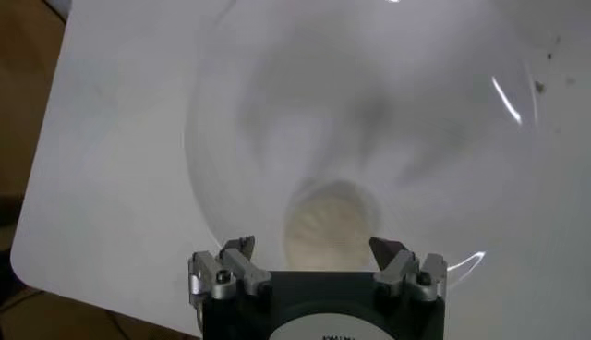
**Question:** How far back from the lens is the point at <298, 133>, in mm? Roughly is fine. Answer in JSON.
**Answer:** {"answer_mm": 290}

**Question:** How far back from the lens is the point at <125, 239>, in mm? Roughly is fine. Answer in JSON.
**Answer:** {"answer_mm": 304}

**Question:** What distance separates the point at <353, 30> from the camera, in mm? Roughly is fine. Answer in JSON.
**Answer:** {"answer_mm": 276}

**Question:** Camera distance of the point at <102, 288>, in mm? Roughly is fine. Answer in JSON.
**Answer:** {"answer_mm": 309}

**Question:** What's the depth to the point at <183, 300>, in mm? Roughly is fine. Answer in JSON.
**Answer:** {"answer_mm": 310}

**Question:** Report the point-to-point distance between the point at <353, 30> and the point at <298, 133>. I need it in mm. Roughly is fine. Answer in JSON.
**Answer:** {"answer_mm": 107}

